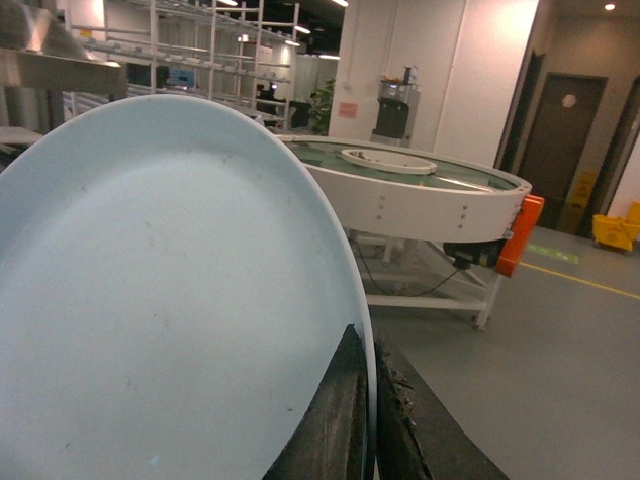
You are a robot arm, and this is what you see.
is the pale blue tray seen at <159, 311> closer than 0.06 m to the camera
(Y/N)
N

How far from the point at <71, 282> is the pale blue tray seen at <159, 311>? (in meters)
0.043

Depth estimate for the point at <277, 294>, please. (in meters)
0.122

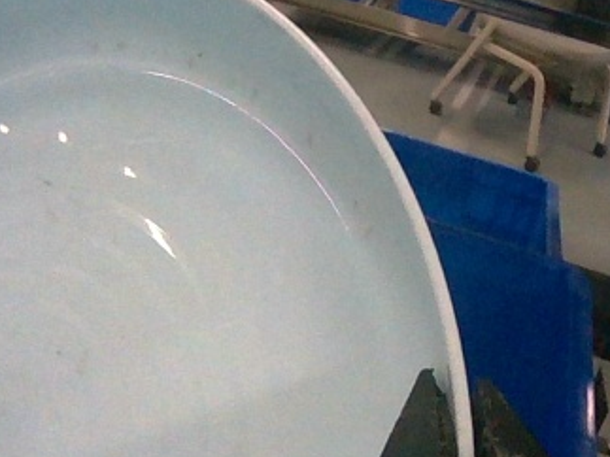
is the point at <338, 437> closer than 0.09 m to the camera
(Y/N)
N

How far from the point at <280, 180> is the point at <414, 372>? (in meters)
0.041

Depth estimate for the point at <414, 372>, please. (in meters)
0.096

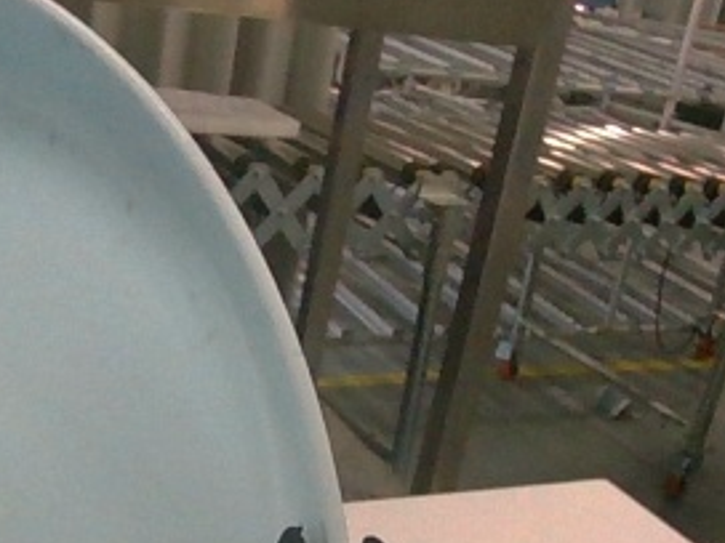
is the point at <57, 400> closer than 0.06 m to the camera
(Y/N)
N

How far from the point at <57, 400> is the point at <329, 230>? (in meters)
1.489

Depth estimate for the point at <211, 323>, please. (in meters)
0.104

